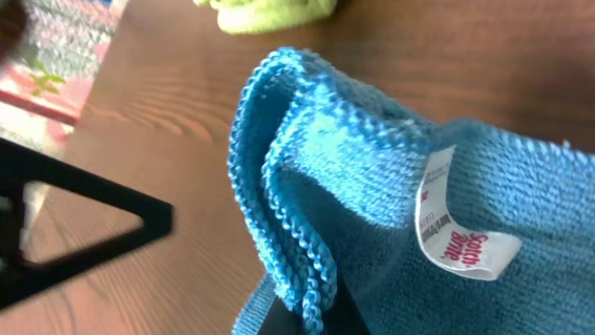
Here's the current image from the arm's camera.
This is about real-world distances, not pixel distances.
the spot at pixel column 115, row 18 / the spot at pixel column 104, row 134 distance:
53.7 cm
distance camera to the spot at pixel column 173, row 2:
48.1 cm
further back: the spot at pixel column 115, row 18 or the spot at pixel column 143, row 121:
the spot at pixel column 115, row 18
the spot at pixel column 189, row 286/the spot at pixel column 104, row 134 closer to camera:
the spot at pixel column 189, row 286
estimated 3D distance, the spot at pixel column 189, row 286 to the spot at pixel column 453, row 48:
23.3 cm
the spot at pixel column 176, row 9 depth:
46.5 cm
